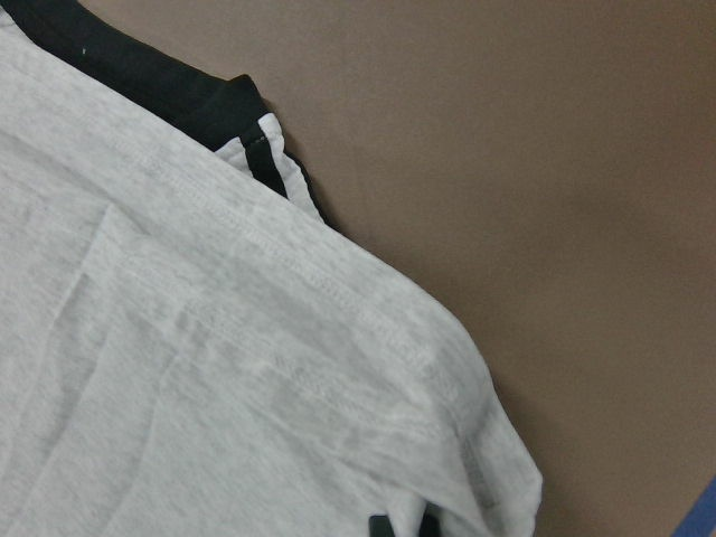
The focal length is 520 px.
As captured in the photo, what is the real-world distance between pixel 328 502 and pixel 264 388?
4.9 cm

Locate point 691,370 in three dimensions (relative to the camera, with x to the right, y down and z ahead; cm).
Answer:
(12.2, 3.8, 18.9)

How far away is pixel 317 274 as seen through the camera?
19.8 centimetres

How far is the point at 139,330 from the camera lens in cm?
22.5

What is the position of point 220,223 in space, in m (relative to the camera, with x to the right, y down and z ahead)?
(-0.057, -0.018, 0.215)

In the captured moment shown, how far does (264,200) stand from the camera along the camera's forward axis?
20.9cm

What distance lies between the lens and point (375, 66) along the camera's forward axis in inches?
8.49

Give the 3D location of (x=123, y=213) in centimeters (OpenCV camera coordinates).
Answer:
(-10.5, -2.4, 23.0)

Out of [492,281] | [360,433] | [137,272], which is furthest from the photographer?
[137,272]

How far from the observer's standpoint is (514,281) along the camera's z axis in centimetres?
20.2

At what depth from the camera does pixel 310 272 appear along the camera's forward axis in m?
0.20

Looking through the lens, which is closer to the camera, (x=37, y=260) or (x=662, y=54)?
(x=662, y=54)

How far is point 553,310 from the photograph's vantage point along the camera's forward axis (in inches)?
7.84

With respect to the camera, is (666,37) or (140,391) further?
(140,391)

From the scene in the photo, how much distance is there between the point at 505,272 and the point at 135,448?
0.576ft

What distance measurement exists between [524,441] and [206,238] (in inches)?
5.96

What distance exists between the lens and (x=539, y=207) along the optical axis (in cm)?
20.1

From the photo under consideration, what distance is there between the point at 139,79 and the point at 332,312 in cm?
14.3

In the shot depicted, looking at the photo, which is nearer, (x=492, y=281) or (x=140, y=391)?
(x=492, y=281)

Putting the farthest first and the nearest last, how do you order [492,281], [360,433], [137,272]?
[137,272] → [492,281] → [360,433]

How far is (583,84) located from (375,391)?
0.14 m

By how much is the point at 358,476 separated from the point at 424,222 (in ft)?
0.33

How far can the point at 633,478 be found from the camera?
19.2 cm
